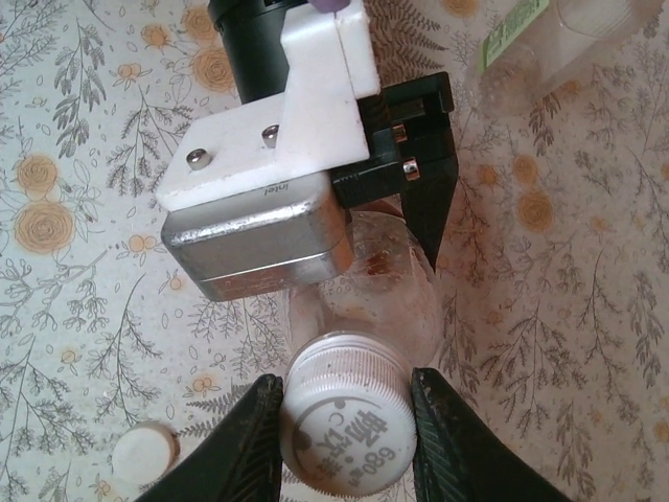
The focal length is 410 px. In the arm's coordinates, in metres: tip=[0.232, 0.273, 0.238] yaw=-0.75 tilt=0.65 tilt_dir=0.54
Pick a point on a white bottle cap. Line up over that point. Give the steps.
White bottle cap: at (348, 425)
Going straight down, the gripper lands at: (344, 391)
Offset right in the image ≈ 0.000 m
Offset up in the image ≈ -0.006 m
Image right, in the arm's axes = (cos(yaw), sin(yaw)) = (cos(-0.75), sin(-0.75)) = (0.732, -0.682)
Image up, in the arm's axes = (-sin(yaw), cos(yaw)) = (0.682, 0.732)
Move = offset right × image right + offset up × image up = 0.000 × (0.732, -0.682) + (-0.006) × (0.682, 0.732) = (-0.004, -0.004) m
Goal = tip + move = (0.232, 0.273) + (-0.004, -0.004) = (0.228, 0.269) m
Length of the move = √((-0.004)² + (-0.004)²) = 0.006 m
Lined up already (within 0.02 m)? 0.006 < 0.02, so yes
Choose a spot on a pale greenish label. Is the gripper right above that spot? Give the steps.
Pale greenish label: at (512, 31)
Going straight down, the gripper lands at: (344, 391)
Offset right in the image ≈ 0.160 m
Offset up in the image ≈ 0.221 m
Image right, in the arm's axes = (cos(yaw), sin(yaw)) = (cos(-0.75), sin(-0.75)) = (0.732, -0.682)
Image up, in the arm's axes = (-sin(yaw), cos(yaw)) = (0.682, 0.732)
Move = offset right × image right + offset up × image up = 0.160 × (0.732, -0.682) + 0.221 × (0.682, 0.732) = (0.268, 0.053) m
Goal = tip + move = (0.232, 0.273) + (0.268, 0.053) = (0.500, 0.326) m
Length of the move = √(0.268² + 0.053²) = 0.273 m
Lined up (within 0.02 m)? 0.273 ≥ 0.02, so no
